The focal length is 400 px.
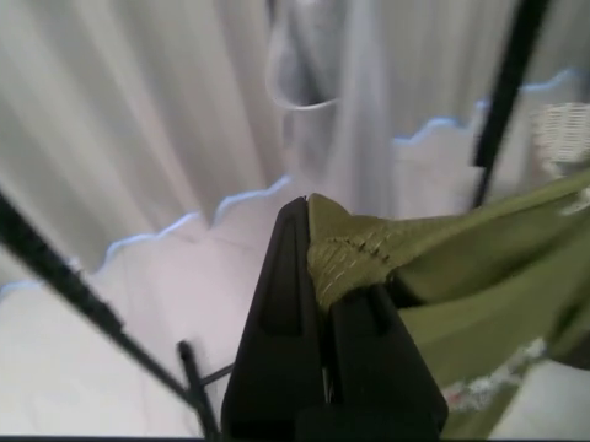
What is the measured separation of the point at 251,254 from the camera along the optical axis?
1260mm

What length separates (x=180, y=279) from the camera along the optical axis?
4.032 ft

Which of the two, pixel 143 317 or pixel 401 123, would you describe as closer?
pixel 143 317

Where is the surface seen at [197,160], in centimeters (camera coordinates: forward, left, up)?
(123.7, 30.5, 19.0)

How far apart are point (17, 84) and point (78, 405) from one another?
814 millimetres

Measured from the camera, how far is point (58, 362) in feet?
3.558

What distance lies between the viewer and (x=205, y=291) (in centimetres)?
119.1

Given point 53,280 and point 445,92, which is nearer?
point 53,280

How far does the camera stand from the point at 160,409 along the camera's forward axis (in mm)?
975

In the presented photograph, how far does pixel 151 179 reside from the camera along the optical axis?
1238mm

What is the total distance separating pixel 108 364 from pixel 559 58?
74.96 inches

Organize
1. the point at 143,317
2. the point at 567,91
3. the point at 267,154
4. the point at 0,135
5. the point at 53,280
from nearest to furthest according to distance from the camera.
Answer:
the point at 53,280 < the point at 0,135 < the point at 143,317 < the point at 267,154 < the point at 567,91

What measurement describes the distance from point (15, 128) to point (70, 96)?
6.30 inches

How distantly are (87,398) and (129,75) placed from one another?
0.841m

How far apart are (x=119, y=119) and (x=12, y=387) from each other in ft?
2.603

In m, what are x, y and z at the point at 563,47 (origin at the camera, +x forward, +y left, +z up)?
(1.549, -1.008, 0.654)

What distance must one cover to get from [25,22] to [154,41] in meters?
0.274

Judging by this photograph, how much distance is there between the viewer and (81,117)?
1017 mm

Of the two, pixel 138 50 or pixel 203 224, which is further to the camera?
pixel 203 224

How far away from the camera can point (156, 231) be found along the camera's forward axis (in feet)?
4.477

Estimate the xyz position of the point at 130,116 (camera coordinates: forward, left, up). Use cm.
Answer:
(107.6, 45.1, 28.9)

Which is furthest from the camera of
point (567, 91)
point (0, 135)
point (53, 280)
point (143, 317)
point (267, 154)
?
point (567, 91)

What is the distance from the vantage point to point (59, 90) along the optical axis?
947 mm
